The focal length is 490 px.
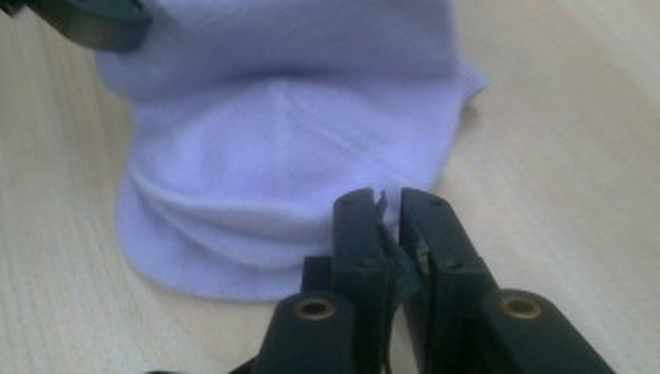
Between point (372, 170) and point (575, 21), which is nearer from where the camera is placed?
point (372, 170)

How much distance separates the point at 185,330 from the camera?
0.123m

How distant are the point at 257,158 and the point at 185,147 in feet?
0.088

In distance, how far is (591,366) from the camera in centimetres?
5.1

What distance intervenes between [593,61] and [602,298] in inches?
2.65

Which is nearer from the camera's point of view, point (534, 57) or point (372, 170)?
point (372, 170)

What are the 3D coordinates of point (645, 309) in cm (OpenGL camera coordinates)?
(7.4, -2.9, -11.1)

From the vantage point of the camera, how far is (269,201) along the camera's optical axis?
10.1cm

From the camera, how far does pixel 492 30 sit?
0.478ft

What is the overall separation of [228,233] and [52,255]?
0.198 ft

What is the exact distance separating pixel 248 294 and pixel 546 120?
91 millimetres

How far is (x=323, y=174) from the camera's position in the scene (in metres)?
0.102

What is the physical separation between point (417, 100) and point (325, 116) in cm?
2.1

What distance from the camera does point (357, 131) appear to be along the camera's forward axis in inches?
4.16

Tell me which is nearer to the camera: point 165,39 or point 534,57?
point 165,39

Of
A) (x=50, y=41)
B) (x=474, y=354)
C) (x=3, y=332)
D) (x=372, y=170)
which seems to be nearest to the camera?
(x=474, y=354)

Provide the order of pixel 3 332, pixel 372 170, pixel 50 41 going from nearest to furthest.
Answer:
pixel 372 170
pixel 3 332
pixel 50 41

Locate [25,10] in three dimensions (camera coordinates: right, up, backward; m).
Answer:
(-0.104, 0.061, -0.170)

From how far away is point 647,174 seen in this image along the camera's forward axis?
124 mm

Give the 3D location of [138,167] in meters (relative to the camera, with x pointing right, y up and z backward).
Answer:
(-0.051, 0.005, -0.131)

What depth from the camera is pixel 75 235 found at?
136mm

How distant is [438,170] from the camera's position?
0.358ft

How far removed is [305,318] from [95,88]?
0.414ft
